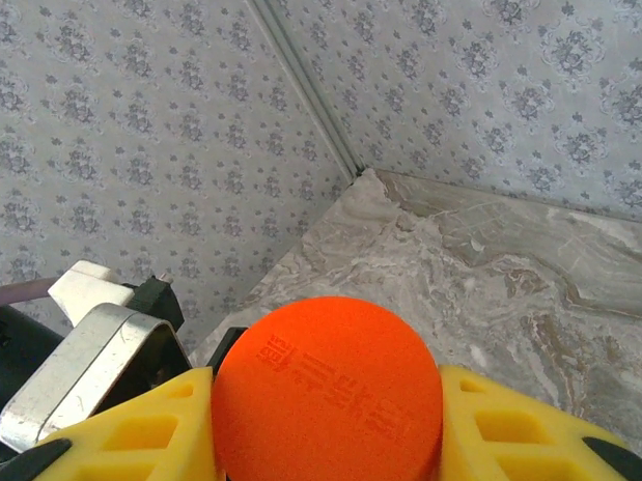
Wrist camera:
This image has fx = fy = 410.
| more remote of point 420,144 and point 573,347 | point 420,144 |
| more remote of point 75,384 and point 227,176 | point 227,176 |
| more remote of point 455,16 and point 76,275 | point 455,16 |
| distance camera to point 9,95 | 55.2 centimetres |
| true distance point 9,95 to point 76,275 | 57.7 centimetres |
| point-to-point distance point 420,144–point 573,347 | 41.8 centimetres |
